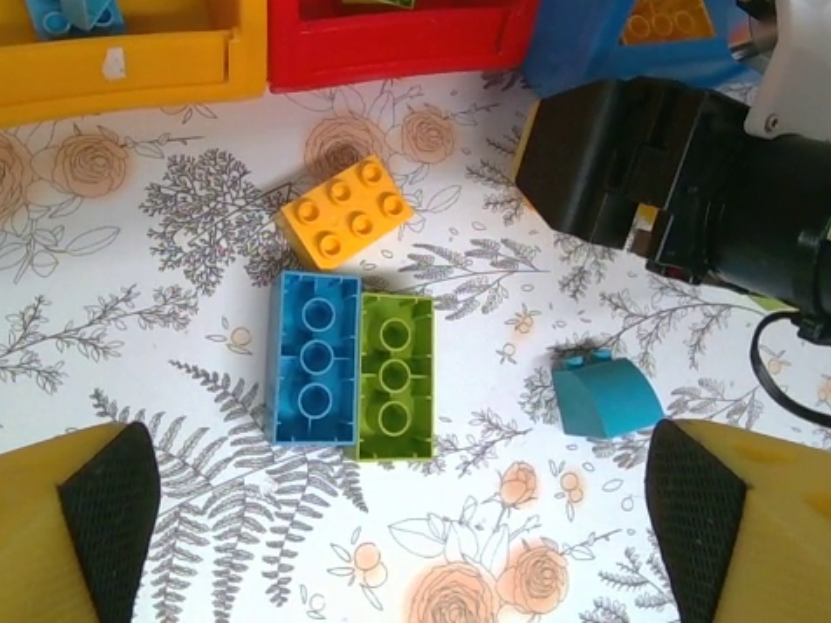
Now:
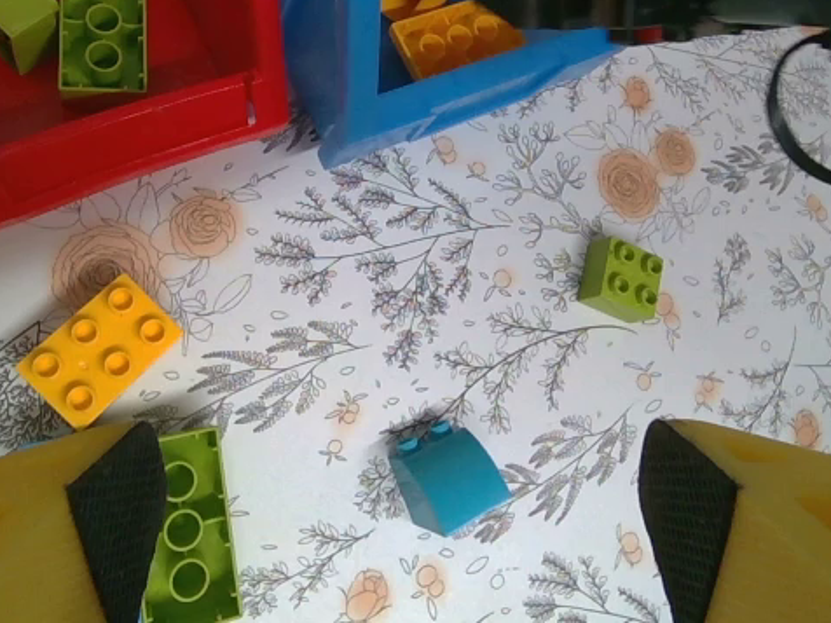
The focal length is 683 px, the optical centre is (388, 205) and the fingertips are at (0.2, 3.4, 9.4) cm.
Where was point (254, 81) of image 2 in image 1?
[510, 15]
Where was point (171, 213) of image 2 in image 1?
[404, 120]
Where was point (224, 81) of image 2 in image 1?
[486, 10]
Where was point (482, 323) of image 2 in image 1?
[643, 277]
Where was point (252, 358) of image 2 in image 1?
[452, 257]
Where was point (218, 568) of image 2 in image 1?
[417, 415]
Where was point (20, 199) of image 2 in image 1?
[311, 70]
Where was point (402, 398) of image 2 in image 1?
[569, 324]
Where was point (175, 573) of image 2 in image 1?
[384, 409]
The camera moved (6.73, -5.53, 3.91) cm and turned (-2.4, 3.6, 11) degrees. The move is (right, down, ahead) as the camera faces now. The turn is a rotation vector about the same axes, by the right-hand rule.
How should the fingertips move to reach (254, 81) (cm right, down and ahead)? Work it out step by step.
Match in image 1: (510, 15)
Lens distortion: small
Without the rotation = (510, 15) rotated by (2.4, -3.6, -11) degrees = (426, -30)
Parallax in x = 426 − 254 = 172 px
Pixels from centre = 426 − 388 = 38 px
Depth = (focal length × move right − pixels from centre × move ahead) / parallax = (683 × 6.73 − 38 × 3.91) / 172 = (4596.59 − 148.58) / 172 = 4448.01 / 172 = 25.9 cm
Right of the camera = (x − centre x) × depth / focal length = (254 − 388) × 25.9 / 683 = -5.1 cm
Down from the camera = (y − centre y) × depth / focal length = (81 − 205) × 25.9 / 683 = -4.7 cm
From the fingertips = (right, down, depth) − fingertips = (-5.1, -4.7, 25.9) − (0.2, 3.4, 9.4) = (-5.3, -8.1, 16.5) cm
Between the fingers? no
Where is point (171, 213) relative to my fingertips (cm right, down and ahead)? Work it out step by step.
Match in image 1: (404, 120)
Lens distortion: small
Without the rotation = (404, 120) rotated by (2.4, -3.6, -11) degrees = (342, 93)
Parallax in x = 342 − 171 = 171 px
Pixels from centre = 342 − 388 = -46 px
Depth = (focal length × move right − pixels from centre × move ahead) / parallax = (683 × 6.73 − (-46) × 3.91) / 171 = (4596.59 − (-179.86)) / 171 = 4776.45 / 171 = 27.9 cm
Right of the camera = (x − centre x) × depth / focal length = (171 − 388) × 27.9 / 683 = -8.9 cm
Down from the camera = (y − centre y) × depth / focal length = (213 − 205) × 27.9 / 683 = 0.3 cm
From the fingertips = (right, down, depth) − fingertips = (-8.9, 0.3, 27.9) − (0.2, 3.4, 9.4) = (-9.1, -3.1, 18.5) cm
Between the fingers? no
